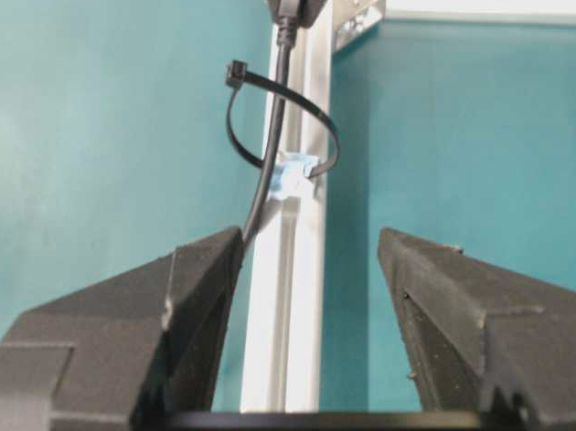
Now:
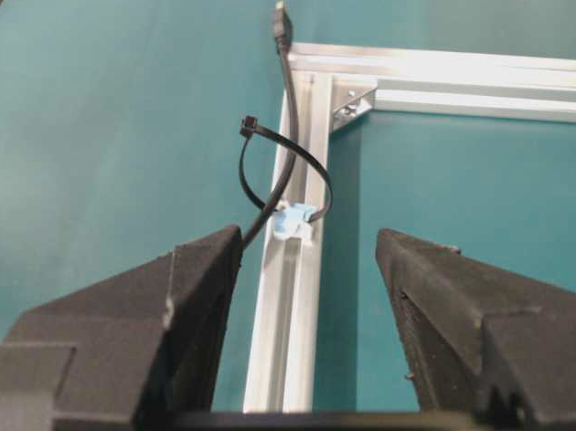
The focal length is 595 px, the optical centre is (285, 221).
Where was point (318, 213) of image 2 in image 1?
[321, 166]
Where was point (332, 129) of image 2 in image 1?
[335, 49]
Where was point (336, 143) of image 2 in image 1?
[341, 65]
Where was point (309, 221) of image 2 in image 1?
[310, 176]
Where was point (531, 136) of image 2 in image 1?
[573, 47]
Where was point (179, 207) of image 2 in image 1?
[159, 152]
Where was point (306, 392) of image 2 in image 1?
[312, 385]
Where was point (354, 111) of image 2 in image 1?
[361, 24]
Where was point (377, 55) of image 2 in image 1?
out of view
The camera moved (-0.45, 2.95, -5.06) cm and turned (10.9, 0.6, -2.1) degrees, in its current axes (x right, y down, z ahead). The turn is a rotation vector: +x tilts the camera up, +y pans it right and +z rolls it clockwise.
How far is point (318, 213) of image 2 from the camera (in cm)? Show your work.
Same point in image 1: (321, 166)
Lens distortion: small
With the camera's turn undone = (321, 166) rotated by (-10.9, -0.6, 2.1) degrees = (315, 281)
Parallax in y = 281 - 213 = 68 px
Pixels from centre = 281 - 221 = 60 px
Depth = (focal length * move down - pixels from centre * move ahead) / parallax = (595 * 2.95 - 60 * (-5.06)) / 68 = (1755.25 - (-303.6)) / 68 = 2058.85 / 68 = 30.3 cm
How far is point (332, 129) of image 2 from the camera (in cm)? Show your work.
Same point in image 1: (335, 49)
Lens distortion: small
With the camera's turn undone = (335, 49) rotated by (-10.9, -0.6, 2.1) degrees = (331, 168)
Parallax in y = 168 - 129 = 39 px
Pixels from centre = 168 - 221 = -53 px
Depth = (focal length * move down - pixels from centre * move ahead) / parallax = (595 * 2.95 - (-53) * (-5.06)) / 39 = (1755.25 - 268.18) / 39 = 1487.07 / 39 = 38.1 cm
